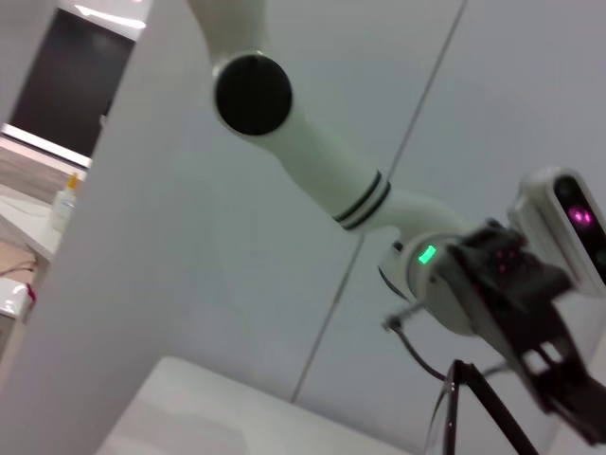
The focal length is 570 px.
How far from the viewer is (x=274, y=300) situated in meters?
0.755

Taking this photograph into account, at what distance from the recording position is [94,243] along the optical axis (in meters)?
0.728

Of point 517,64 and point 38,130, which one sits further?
point 38,130

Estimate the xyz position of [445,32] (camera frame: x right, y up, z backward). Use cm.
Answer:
(16.9, 24.4, -72.0)

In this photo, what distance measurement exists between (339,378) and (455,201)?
0.924ft

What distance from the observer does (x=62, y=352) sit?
0.740 m

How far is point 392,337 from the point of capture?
769 mm

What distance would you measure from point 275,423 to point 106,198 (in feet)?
1.134

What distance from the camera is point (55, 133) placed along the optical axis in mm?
3354

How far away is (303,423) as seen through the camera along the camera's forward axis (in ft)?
2.389

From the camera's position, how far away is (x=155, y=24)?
2.301 feet

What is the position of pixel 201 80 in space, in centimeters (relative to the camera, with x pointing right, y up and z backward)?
(-13.4, 18.5, -71.5)

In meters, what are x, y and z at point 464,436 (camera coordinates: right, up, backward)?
(0.212, -0.284, -0.791)

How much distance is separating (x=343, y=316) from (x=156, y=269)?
251mm

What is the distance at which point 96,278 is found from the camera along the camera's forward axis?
0.734 m

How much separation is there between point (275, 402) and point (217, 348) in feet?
0.338

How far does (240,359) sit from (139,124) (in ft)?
1.078

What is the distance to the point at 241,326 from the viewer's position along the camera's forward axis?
756 mm

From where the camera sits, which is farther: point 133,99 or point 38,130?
point 38,130

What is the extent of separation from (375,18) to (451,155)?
7.72 inches
